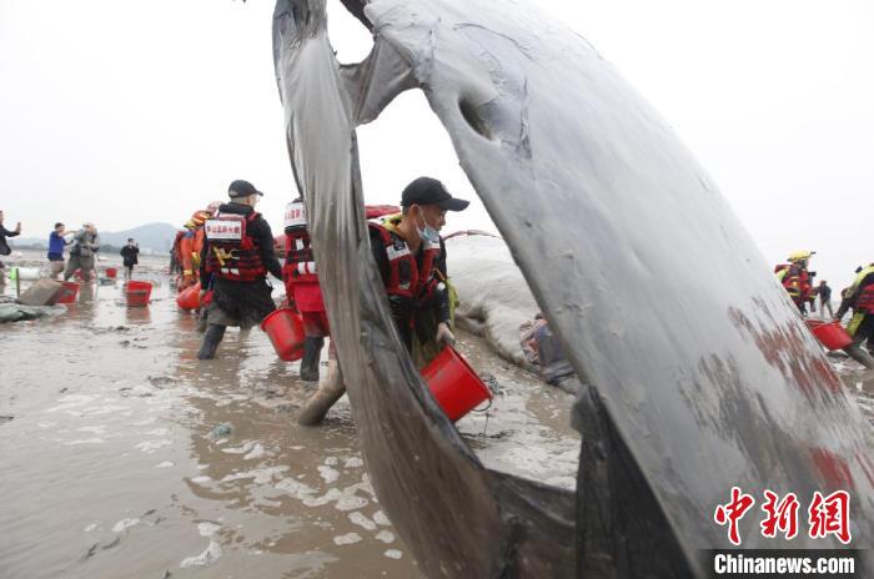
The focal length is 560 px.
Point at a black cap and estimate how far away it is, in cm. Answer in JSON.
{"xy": [431, 195], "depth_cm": 235.5}
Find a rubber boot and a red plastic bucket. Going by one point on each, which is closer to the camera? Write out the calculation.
Rubber boot: at (324, 397), depth: about 285.9 cm
Red plastic bucket: at (455, 383), depth: about 204.8 cm
Comparison: 204.8 < 285.9
Closer: red plastic bucket
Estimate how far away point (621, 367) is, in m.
1.04
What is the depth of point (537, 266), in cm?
108.8
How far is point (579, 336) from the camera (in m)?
1.05
